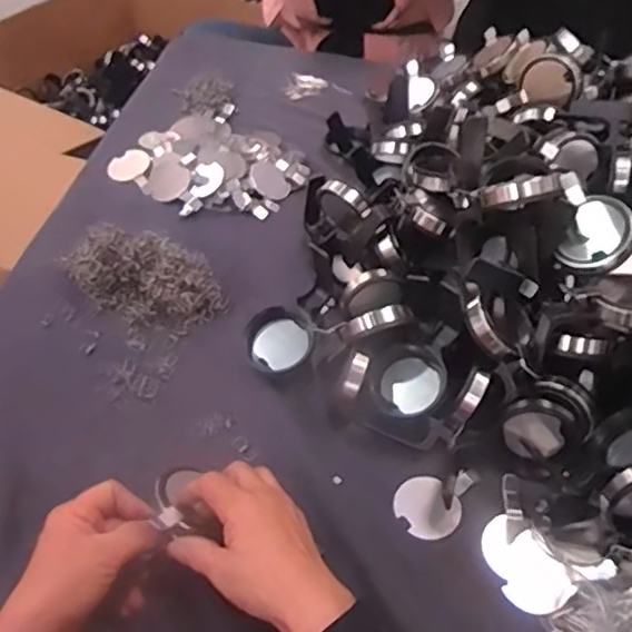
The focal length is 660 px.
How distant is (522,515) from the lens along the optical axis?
1.819 feet

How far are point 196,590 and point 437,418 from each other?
0.248 m

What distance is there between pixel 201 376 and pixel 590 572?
37.0 cm

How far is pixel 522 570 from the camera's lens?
53.0 cm

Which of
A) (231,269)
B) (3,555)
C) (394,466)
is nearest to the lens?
(3,555)

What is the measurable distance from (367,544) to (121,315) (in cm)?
33.6

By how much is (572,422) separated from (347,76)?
0.736m

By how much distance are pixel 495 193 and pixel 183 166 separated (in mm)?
425

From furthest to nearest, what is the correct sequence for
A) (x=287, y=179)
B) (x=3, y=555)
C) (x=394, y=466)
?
(x=287, y=179) > (x=394, y=466) > (x=3, y=555)

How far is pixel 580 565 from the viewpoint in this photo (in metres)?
0.528

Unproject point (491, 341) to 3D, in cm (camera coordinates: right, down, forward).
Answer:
(15.6, 2.2, 59.0)

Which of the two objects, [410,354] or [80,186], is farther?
[80,186]

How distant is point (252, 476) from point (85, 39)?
1.394m

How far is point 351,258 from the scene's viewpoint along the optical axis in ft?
2.220

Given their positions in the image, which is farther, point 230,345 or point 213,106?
point 213,106

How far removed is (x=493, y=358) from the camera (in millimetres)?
588

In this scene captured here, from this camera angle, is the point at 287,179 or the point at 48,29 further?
the point at 48,29

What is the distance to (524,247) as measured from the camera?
60.5 cm

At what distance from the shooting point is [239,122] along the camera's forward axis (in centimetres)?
95.5

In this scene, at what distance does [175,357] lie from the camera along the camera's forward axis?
64.8cm

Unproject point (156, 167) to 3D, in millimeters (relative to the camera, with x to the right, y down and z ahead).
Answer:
(-205, -191, 853)

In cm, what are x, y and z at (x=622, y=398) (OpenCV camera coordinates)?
(27.3, 7.4, 59.3)

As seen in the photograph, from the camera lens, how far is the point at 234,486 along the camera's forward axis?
46.8 centimetres
